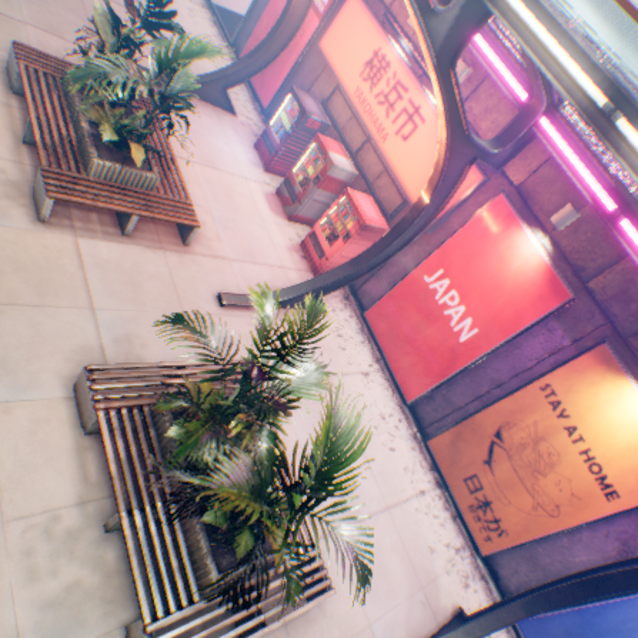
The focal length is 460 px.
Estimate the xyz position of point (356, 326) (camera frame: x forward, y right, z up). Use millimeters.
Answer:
(11742, 990, -220)

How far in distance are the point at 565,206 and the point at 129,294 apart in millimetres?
7855

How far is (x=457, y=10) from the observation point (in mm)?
5713

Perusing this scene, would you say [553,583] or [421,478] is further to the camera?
[421,478]

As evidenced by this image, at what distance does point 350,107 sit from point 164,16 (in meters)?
5.33

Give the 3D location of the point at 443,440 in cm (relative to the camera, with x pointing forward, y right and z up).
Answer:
(995, 281, -275)

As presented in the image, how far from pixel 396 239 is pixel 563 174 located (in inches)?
130

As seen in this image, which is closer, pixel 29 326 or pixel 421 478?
pixel 29 326

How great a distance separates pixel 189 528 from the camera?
18.5 feet

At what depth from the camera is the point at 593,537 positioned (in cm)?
780

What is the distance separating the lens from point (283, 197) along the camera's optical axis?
12852 mm

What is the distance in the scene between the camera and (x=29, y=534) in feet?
17.3

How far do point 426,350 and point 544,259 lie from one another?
3.18m

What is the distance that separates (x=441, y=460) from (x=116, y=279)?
756 centimetres

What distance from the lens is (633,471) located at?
7309 mm

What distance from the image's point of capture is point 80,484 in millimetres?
5873

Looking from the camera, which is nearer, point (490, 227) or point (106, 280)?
point (106, 280)

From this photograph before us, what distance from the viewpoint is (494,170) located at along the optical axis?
877cm

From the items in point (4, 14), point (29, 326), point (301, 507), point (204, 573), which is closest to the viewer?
point (301, 507)

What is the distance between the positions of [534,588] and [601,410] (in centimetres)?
330

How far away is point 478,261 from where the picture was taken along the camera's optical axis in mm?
9551

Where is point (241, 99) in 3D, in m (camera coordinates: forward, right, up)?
(15.24, -2.39, 6.93)

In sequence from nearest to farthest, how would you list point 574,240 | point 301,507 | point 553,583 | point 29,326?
point 301,507 < point 29,326 < point 553,583 < point 574,240
